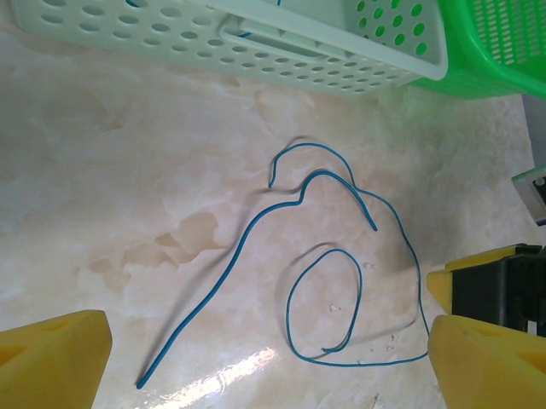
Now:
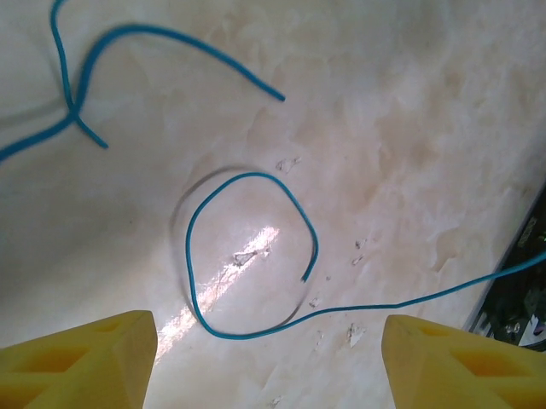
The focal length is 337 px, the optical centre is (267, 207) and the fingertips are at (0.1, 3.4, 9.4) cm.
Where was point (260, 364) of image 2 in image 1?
[321, 384]
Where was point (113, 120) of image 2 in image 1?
[306, 208]
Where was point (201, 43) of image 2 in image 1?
[350, 187]
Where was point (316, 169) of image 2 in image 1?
[381, 276]
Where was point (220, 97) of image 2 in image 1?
[349, 217]
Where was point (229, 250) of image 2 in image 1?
[329, 299]
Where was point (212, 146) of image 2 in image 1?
[338, 239]
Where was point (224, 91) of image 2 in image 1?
[352, 214]
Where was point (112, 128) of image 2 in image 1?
[304, 212]
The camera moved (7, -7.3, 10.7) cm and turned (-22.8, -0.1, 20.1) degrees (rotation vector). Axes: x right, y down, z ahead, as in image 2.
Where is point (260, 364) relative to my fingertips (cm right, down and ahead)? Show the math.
Same point in image 1: (321, 384)
Lens distortion: small
Without the rotation = (321, 384) rotated by (22.8, 0.1, -20.1) degrees = (346, 213)
Shift in y = 213 - 364 = -151 px
Pixels from centre = 213 - 207 = 6 px
Depth = (focal length * move down - pixels from centre * move ahead) / shift = (337 * (-7.3) - 6 * 10.7) / (-151) = (-2460.1 - 64.2) / (-151) = -2524.3 / (-151) = 16.7 cm
Right of the camera = (x - centre x) * depth / focal length = (260 - 267) * 16.7 / 337 = -0.3 cm
Down from the camera = (y - centre y) * depth / focal length = (364 - 207) * 16.7 / 337 = 7.8 cm
Offset = (right, down, depth) - fingertips = (-0.3, 7.8, 16.7) - (0.1, 3.4, 9.4) = (-0.4, 4.4, 7.3) cm
Would closing now pinch that exact spot? no
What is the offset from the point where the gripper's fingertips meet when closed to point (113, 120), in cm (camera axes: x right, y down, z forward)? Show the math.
Same point in image 1: (306, 208)
Lens distortion: small
Without the rotation = (306, 208) rotated by (22.8, 0.1, -20.1) degrees = (283, 54)
Shift in x = 283 - 113 = 170 px
Pixels from centre = 283 - 267 = 16 px
Depth = (focal length * move right - pixels from centre * move ahead) / shift = (337 * 7 - 16 * 10.7) / 170 = (2359 - 171.2) / 170 = 2187.8 / 170 = 12.9 cm
Right of the camera = (x - centre x) * depth / focal length = (113 - 267) * 12.9 / 337 = -5.9 cm
Down from the camera = (y - centre y) * depth / focal length = (120 - 207) * 12.9 / 337 = -3.3 cm
Offset = (right, down, depth) - fingertips = (-5.9, -3.3, 12.9) - (0.1, 3.4, 9.4) = (-6.0, -6.7, 3.5) cm
Would closing now pinch that exact spot? no
